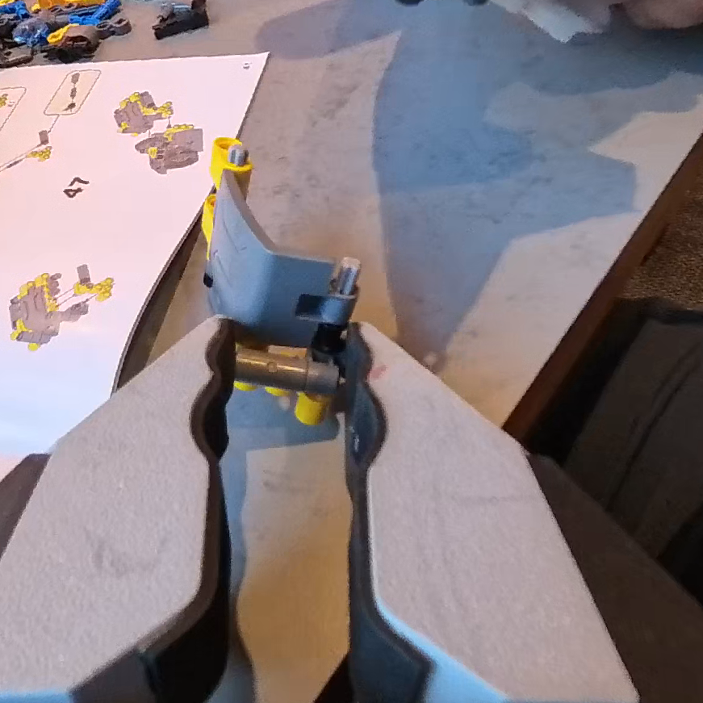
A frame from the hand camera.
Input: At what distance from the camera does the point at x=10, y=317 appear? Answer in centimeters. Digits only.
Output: 17.4
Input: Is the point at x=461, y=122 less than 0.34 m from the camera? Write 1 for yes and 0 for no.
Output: 1
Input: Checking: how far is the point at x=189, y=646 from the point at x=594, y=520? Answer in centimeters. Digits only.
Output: 5.3
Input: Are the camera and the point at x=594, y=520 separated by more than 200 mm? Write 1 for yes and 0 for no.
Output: 0
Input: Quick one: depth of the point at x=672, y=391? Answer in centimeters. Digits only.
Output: 25.5
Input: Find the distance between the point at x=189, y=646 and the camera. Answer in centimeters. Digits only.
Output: 6.7
